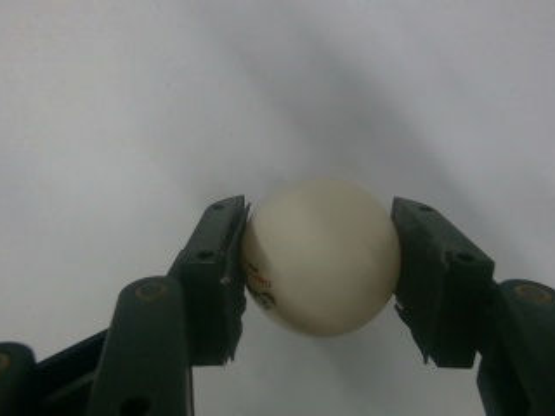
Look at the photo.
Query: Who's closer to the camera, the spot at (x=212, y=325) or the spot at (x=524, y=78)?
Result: Of the spot at (x=212, y=325) and the spot at (x=524, y=78), the one in front from the camera's view is the spot at (x=212, y=325).
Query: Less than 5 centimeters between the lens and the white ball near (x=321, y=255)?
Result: no
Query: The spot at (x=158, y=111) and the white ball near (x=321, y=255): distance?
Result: The spot at (x=158, y=111) and the white ball near (x=321, y=255) sit about 10.8 centimeters from each other.
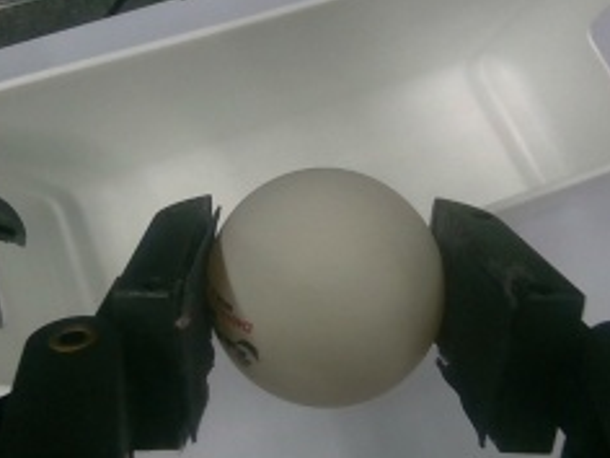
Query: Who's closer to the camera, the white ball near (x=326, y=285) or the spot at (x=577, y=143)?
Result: Of the white ball near (x=326, y=285) and the spot at (x=577, y=143), the one in front from the camera's view is the white ball near (x=326, y=285).
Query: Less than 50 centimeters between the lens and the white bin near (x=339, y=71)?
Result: yes
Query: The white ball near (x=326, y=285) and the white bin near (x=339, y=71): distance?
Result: The white ball near (x=326, y=285) and the white bin near (x=339, y=71) sit about 19.4 centimeters from each other.
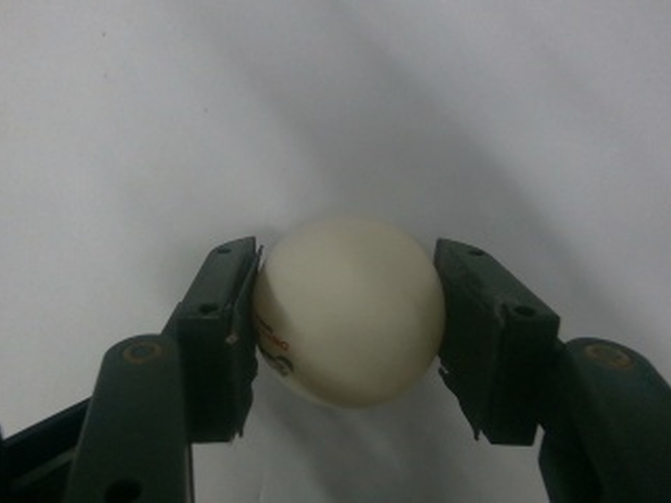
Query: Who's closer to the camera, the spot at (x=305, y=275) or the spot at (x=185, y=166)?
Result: Of the spot at (x=305, y=275) and the spot at (x=185, y=166), the one in front from the camera's view is the spot at (x=305, y=275).
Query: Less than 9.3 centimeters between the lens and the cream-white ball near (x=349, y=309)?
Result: yes
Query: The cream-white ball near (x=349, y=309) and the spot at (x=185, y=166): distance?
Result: The cream-white ball near (x=349, y=309) and the spot at (x=185, y=166) sit about 6.5 centimeters from each other.
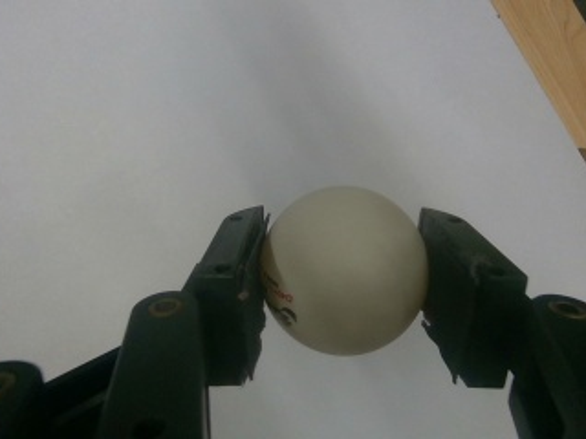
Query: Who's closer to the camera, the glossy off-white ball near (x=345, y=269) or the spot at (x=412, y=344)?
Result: Of the glossy off-white ball near (x=345, y=269) and the spot at (x=412, y=344), the one in front from the camera's view is the glossy off-white ball near (x=345, y=269).
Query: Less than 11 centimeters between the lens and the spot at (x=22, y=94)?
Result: no
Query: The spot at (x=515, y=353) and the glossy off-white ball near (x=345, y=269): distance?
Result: The spot at (x=515, y=353) and the glossy off-white ball near (x=345, y=269) sit about 3.5 centimeters from each other.
